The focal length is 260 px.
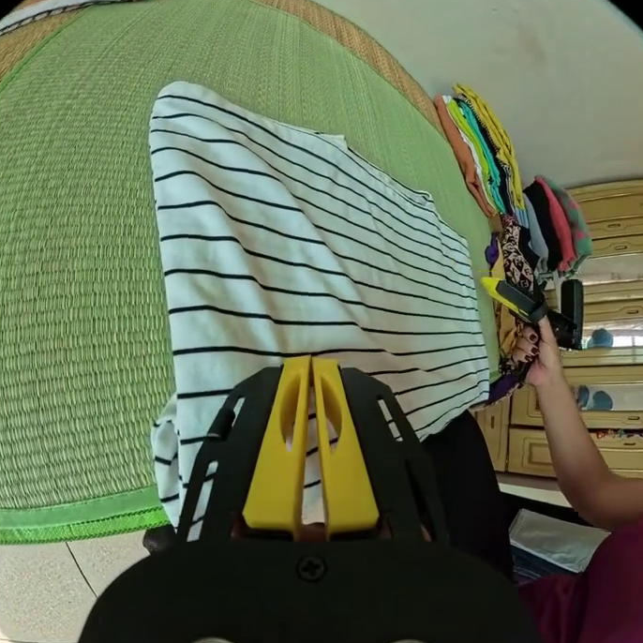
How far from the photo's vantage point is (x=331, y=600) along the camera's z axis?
3.2cm

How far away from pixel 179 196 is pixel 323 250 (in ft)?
0.36

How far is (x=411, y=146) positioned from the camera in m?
0.43

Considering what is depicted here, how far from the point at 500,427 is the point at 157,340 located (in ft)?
6.02

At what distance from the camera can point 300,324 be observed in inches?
6.90

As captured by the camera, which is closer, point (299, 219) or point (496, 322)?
point (299, 219)

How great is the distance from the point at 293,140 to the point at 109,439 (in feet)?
0.87

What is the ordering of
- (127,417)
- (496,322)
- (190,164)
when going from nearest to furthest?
(127,417) → (190,164) → (496,322)

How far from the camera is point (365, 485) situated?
6.3 cm

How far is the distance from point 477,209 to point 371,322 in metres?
0.73

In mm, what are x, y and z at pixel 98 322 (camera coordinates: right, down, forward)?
(-117, -5, 110)

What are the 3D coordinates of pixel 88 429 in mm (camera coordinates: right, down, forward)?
(-119, 49, 93)

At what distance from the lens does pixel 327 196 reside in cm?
23.3

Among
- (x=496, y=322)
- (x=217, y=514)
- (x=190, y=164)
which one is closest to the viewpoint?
(x=217, y=514)

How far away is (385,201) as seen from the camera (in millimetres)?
307

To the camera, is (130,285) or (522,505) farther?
(522,505)

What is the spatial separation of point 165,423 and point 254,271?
10.2 cm

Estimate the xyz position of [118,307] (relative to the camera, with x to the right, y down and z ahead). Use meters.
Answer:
(-0.109, -0.012, 0.118)

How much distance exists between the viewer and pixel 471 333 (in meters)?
0.41

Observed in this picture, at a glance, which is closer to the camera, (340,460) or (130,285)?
(340,460)

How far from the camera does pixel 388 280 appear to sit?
0.27 meters

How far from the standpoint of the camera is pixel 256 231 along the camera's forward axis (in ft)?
0.56

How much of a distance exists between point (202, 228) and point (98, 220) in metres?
0.07
